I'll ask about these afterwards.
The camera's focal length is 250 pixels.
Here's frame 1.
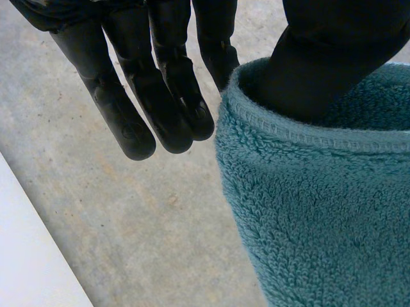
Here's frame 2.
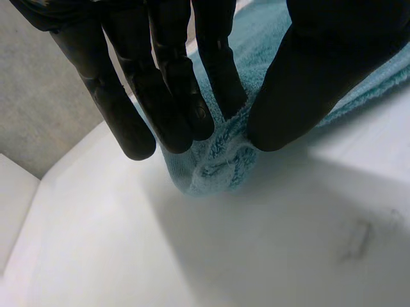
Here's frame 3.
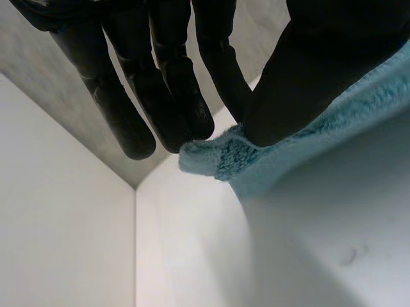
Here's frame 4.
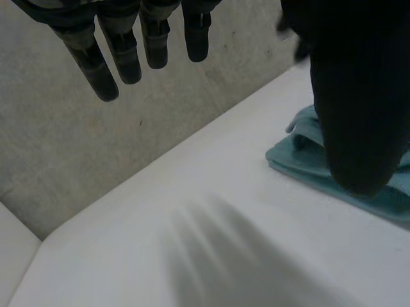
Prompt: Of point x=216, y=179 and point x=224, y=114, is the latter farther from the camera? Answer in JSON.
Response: {"answer": true}

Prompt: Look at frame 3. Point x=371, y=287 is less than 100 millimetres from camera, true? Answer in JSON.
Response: {"answer": false}

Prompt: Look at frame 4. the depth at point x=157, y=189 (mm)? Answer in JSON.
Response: {"answer_mm": 484}

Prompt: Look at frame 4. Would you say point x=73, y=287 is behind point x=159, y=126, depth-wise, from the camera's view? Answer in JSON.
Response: {"answer": false}

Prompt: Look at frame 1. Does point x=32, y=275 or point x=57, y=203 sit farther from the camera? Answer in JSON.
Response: {"answer": "point x=57, y=203"}

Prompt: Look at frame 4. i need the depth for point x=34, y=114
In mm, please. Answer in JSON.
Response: {"answer_mm": 561}

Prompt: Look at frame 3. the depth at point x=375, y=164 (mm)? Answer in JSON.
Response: {"answer_mm": 263}

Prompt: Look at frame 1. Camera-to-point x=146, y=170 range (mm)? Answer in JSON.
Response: {"answer_mm": 711}

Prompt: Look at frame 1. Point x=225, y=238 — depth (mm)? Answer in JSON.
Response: {"answer_mm": 675}

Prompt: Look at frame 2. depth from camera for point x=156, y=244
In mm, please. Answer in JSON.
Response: {"answer_mm": 154}

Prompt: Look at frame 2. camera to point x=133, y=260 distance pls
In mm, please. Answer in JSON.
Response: {"answer_mm": 158}

